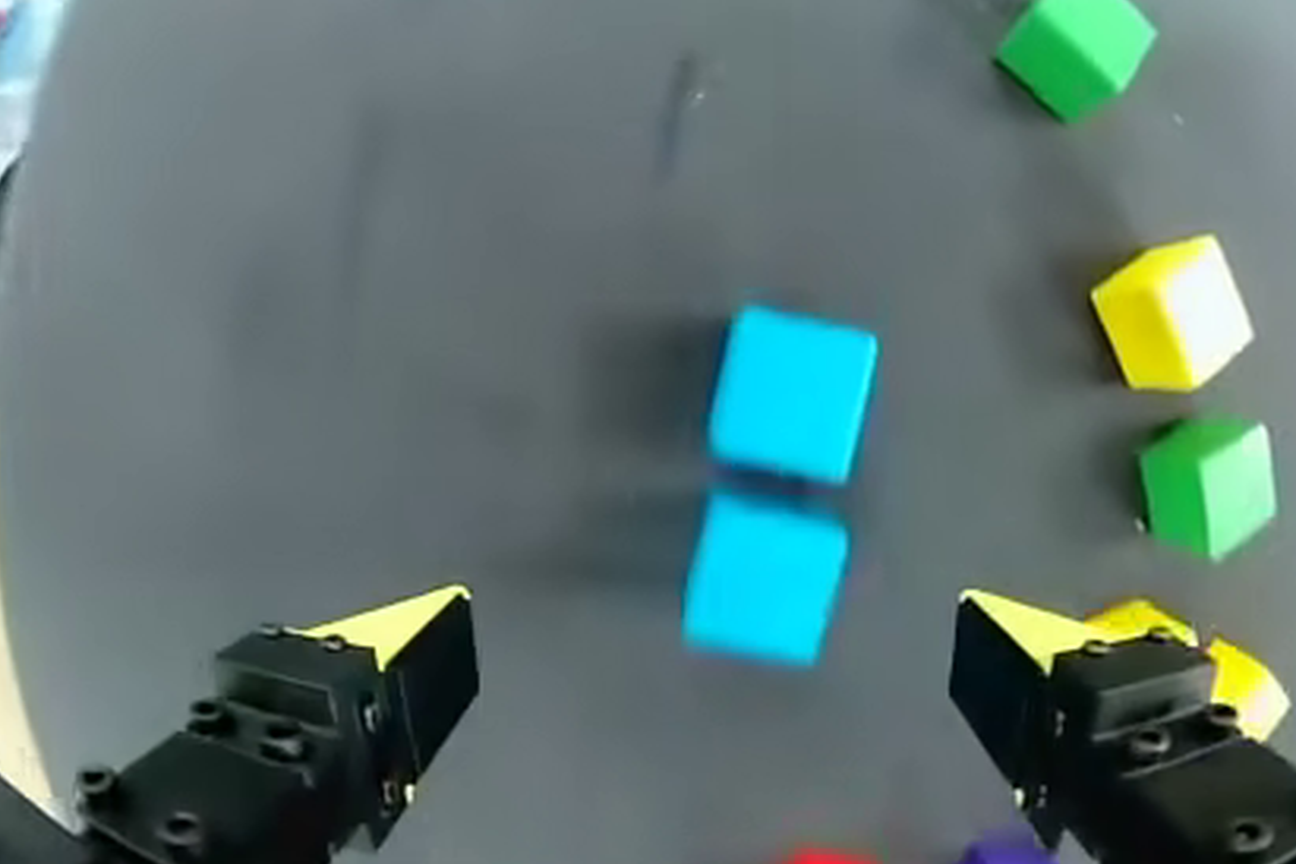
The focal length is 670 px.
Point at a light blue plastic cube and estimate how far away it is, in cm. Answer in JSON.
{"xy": [789, 405], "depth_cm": 13.8}
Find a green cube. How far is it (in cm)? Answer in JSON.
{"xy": [1076, 45], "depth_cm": 13.6}
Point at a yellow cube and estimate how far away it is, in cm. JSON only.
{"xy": [1174, 313], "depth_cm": 13.5}
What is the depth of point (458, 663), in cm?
10.0
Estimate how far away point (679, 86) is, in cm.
16.4
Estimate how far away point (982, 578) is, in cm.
16.7
